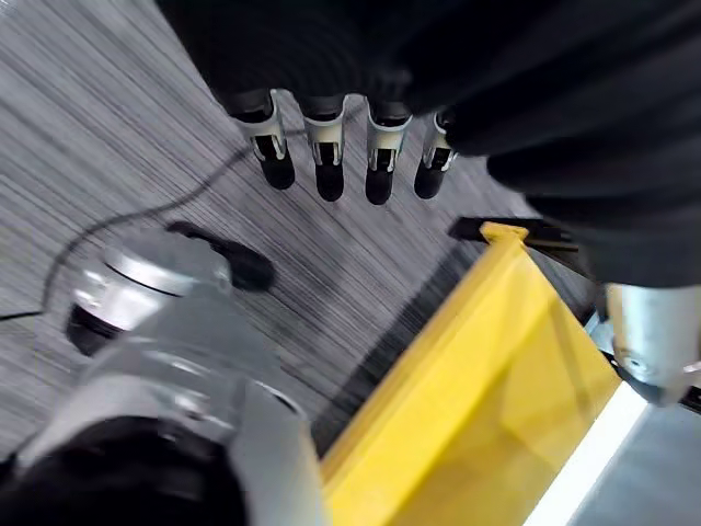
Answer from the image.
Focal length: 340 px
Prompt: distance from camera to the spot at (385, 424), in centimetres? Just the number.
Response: 48.5

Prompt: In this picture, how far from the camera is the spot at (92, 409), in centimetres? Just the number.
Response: 11.3

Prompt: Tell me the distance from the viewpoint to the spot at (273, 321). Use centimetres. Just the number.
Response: 60.7

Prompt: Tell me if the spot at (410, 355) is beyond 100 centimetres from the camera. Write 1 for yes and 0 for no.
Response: 0

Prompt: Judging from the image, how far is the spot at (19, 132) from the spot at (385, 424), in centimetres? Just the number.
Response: 63.1

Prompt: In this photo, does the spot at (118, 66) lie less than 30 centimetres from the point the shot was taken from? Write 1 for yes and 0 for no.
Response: 0

